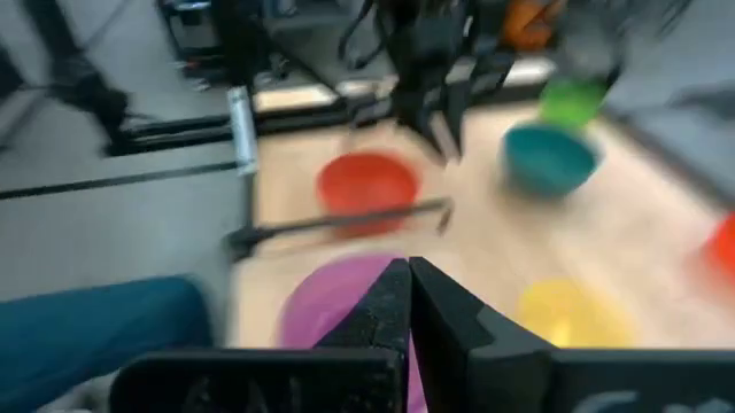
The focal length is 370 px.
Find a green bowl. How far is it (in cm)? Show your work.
Pixel: (572, 98)
Edges: (541, 102), (599, 106)
Apparent size = √((599 − 541)² + (106 − 102)²) = 58 px
Actual size ≈ 11.7 cm
Distance from the camera = focal length × actual size / apparent size = 370 × 11.7 / 58 = 74.6 cm
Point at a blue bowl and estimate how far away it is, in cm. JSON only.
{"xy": [552, 160], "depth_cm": 63.7}
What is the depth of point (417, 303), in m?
0.086
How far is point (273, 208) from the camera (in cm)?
59.7
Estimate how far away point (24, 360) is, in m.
0.566
